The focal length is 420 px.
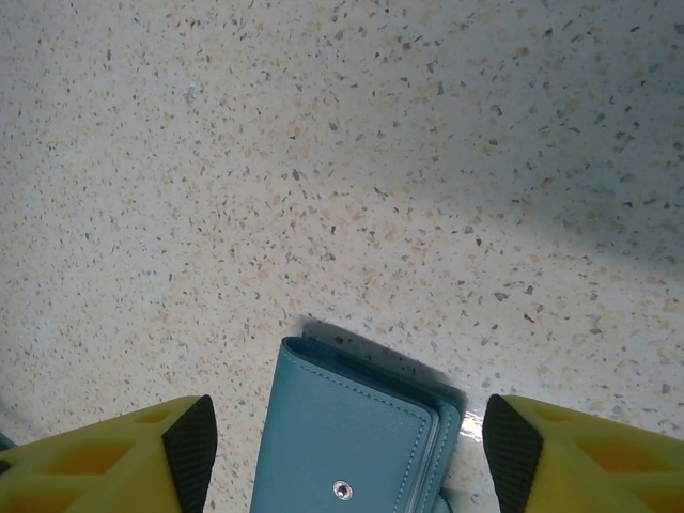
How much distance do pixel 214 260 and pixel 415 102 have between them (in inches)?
4.81

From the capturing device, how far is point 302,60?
0.569 feet

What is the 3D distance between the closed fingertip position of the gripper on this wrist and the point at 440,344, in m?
0.08

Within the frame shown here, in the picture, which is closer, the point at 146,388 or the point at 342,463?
the point at 342,463

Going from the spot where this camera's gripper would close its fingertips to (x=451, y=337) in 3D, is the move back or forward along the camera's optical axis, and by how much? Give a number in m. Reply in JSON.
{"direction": "forward", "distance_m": 0.069}

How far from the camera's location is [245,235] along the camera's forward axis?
7.86 inches

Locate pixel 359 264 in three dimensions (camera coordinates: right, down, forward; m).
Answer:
(0.007, 0.002, 0.175)

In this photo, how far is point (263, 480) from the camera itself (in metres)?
0.20

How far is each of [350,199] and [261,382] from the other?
0.10m

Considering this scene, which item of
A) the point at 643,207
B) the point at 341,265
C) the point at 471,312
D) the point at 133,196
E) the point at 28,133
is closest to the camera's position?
the point at 643,207

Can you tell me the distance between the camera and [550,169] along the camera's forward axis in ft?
0.45

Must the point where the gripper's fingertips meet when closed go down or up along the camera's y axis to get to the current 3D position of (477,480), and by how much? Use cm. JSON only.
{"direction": "down", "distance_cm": 5.3}

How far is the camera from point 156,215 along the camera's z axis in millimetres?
225

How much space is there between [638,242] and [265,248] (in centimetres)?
14.5

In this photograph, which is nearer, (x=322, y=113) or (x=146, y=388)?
(x=322, y=113)

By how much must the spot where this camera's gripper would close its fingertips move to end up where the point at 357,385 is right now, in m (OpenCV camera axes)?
(0.004, 0.014, 0.071)

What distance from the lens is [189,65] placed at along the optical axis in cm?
20.1

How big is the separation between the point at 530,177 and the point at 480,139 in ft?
0.07

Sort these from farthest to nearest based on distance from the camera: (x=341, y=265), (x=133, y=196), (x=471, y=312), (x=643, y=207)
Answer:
(x=133, y=196) > (x=341, y=265) > (x=471, y=312) > (x=643, y=207)

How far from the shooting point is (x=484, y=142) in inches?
5.77

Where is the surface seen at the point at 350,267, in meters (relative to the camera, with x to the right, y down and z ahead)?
(0.003, 0.003, 0.177)

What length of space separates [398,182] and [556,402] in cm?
9.9

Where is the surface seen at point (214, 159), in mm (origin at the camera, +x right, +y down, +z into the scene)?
(-62, -49, 202)

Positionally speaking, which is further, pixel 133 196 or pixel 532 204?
pixel 133 196

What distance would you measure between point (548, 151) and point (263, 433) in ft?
0.55

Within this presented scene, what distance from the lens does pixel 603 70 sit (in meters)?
0.13

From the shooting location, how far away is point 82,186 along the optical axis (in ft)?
0.82
